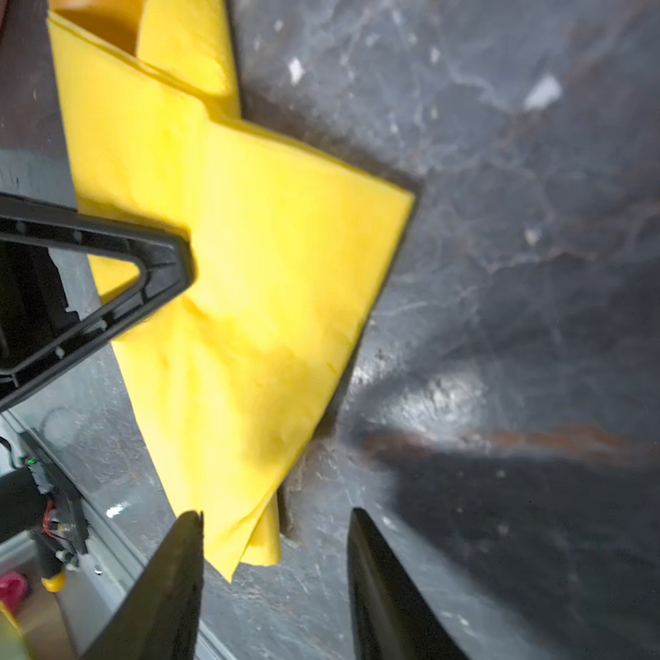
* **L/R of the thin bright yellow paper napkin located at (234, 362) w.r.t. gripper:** left
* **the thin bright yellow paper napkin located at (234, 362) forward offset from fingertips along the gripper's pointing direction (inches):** 1.4
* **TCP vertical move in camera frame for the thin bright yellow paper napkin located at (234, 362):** up
